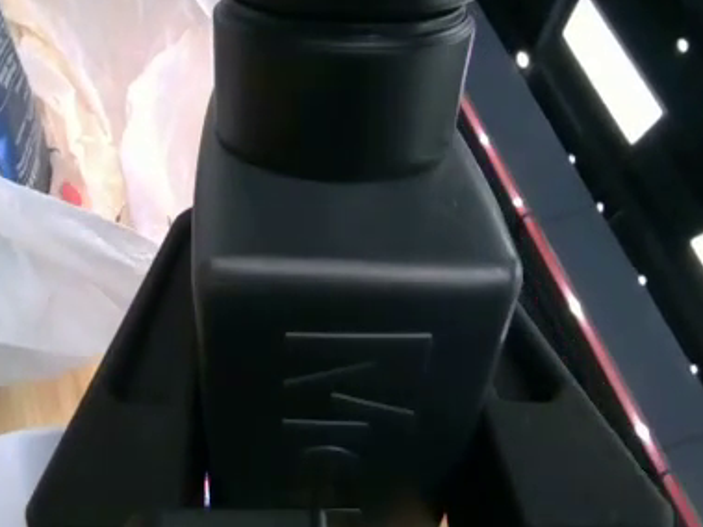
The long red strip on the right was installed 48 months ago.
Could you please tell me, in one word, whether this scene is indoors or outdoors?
Indoors
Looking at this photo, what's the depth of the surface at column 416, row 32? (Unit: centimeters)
6.4
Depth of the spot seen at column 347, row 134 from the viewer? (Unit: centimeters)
6.8
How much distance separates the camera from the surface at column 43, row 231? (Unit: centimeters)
11.4
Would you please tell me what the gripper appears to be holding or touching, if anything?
It appears to be holding a black, square-sided object with a rounded upper part.
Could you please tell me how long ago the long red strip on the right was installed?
48 months ago
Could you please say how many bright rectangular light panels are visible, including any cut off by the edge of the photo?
There are two bright rectangular light panels visible.
